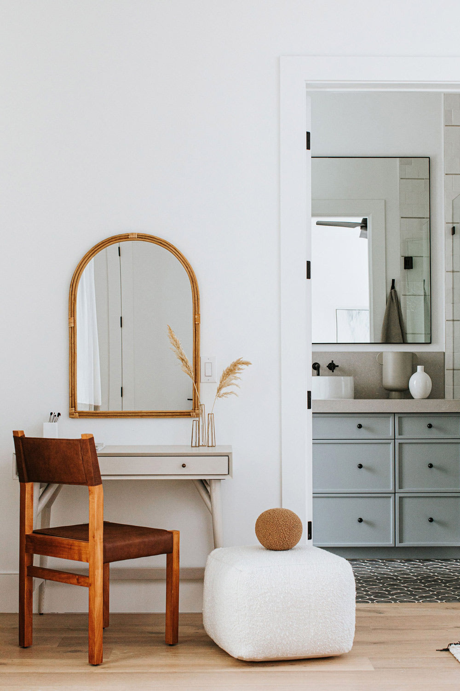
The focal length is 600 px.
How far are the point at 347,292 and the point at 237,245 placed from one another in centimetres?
161

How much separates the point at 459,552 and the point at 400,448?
2.34 ft

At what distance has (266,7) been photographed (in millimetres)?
2730

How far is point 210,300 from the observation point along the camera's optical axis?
2.70 metres

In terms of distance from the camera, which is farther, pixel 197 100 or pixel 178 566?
pixel 197 100

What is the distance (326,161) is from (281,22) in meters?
1.47

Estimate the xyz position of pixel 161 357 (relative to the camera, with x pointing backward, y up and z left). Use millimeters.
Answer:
(-2689, -55, 308)

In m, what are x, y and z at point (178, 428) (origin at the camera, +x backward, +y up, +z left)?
(-2.67, -0.37, 0.23)

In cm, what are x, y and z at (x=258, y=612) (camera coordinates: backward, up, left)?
(-200, -89, -9)

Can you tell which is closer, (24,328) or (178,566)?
(178,566)

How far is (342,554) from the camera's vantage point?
352cm

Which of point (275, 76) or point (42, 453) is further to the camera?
point (275, 76)

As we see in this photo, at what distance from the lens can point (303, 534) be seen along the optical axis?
2.64 m

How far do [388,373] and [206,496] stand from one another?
1915mm

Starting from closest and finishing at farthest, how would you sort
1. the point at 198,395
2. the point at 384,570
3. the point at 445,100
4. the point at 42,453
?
the point at 42,453, the point at 198,395, the point at 384,570, the point at 445,100

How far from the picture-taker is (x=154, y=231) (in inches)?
106

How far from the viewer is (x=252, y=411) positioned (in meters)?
2.67

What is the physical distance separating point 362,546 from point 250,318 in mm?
1645

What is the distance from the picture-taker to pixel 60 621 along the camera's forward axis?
2471 mm

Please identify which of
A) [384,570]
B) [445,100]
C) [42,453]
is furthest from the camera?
[445,100]

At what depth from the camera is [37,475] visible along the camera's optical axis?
2172mm

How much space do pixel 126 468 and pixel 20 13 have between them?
83.0 inches

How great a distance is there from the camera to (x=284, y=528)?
2.18 m
